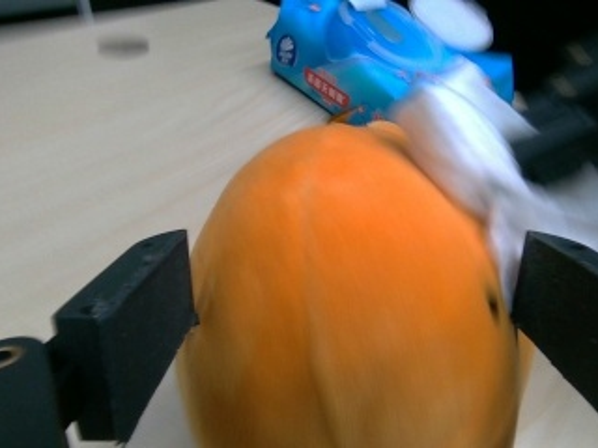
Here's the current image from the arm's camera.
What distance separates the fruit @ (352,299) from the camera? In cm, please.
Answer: 8.3 centimeters.
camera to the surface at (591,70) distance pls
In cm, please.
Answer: 13.6 centimeters.
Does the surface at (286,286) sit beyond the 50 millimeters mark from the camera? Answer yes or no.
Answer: Yes.
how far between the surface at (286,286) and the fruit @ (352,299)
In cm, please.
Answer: 1.4 centimeters.
